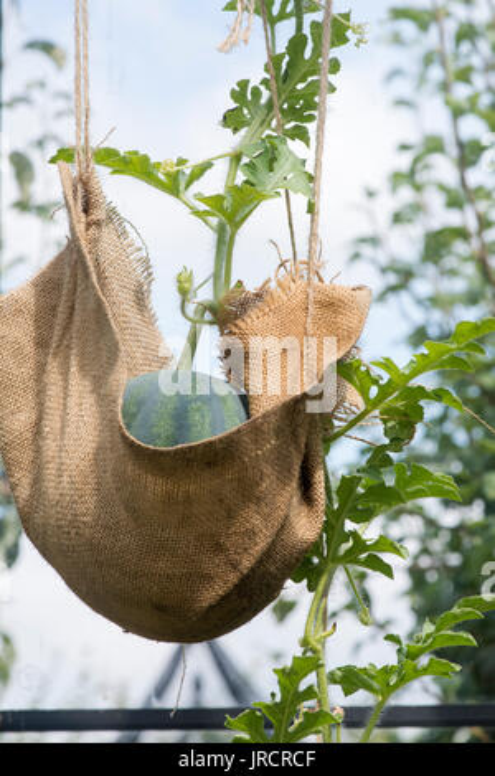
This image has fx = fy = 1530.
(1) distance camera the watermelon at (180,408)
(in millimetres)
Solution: Approx. 1455 mm
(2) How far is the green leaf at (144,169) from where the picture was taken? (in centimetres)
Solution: Approx. 156.3 cm
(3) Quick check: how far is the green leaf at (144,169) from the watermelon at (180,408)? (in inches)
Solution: Approx. 10.6 in
